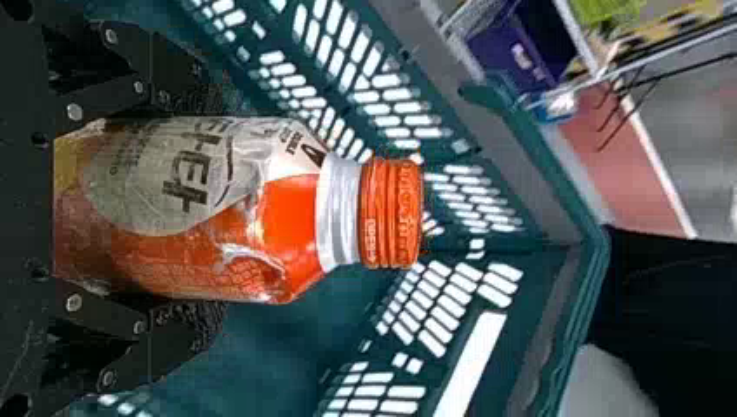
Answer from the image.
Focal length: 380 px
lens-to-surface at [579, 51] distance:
157.8 centimetres
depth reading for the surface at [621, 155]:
267.7 centimetres
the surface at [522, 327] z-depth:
29.3 centimetres
